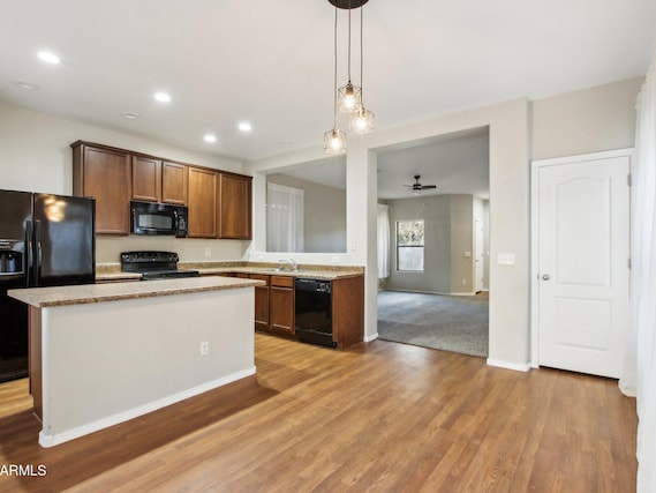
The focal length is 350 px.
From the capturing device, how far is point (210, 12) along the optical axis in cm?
223

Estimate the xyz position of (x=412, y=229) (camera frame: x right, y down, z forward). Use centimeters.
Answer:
(241, -49, 1004)

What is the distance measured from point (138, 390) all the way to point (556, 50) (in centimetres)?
400

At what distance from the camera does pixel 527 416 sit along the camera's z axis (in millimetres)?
2536

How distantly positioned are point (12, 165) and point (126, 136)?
1255 millimetres

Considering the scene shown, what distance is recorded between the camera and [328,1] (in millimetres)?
2123

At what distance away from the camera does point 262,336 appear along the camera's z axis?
15.9 ft

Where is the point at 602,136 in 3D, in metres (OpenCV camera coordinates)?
(2.52, -1.00, 3.20)

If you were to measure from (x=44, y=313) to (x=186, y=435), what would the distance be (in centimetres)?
116

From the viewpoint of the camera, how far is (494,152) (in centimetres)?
362

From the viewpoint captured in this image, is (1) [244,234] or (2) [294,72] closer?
(2) [294,72]

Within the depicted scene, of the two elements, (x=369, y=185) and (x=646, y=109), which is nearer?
(x=646, y=109)

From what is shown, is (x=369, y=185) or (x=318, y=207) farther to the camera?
(x=318, y=207)

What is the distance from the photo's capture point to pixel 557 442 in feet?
7.21

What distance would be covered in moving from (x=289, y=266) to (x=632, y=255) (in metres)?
4.02

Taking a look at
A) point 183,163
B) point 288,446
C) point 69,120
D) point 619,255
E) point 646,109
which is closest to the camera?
point 288,446

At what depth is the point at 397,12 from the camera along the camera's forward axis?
2.20 meters

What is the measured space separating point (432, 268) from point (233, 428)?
803cm

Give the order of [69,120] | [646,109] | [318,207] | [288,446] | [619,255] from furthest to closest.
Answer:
[318,207] > [69,120] > [619,255] > [646,109] > [288,446]

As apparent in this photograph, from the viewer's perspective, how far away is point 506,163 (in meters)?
3.55

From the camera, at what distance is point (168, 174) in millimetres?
4854

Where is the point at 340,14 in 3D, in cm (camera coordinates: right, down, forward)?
(8, -148, 224)

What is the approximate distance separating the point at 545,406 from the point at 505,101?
282 centimetres
